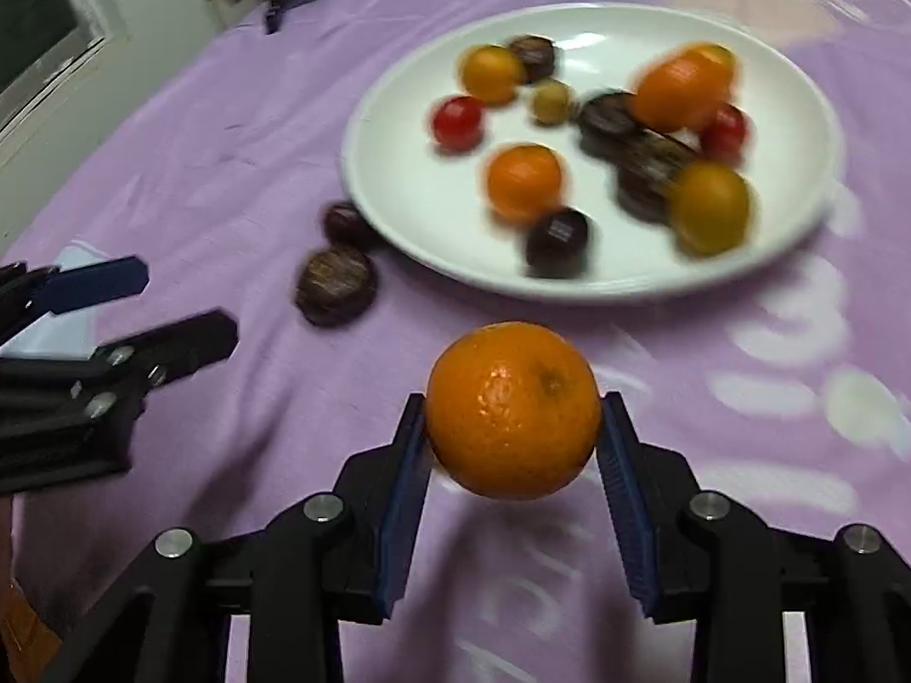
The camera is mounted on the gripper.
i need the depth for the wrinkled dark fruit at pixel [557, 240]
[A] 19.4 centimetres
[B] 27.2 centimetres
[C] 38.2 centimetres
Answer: [A]
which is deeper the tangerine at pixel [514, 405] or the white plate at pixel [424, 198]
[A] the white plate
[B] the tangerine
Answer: [A]
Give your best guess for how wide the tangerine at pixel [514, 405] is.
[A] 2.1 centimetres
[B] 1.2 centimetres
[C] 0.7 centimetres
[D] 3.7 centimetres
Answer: [D]
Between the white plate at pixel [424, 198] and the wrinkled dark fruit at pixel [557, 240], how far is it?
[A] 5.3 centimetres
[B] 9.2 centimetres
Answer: [B]
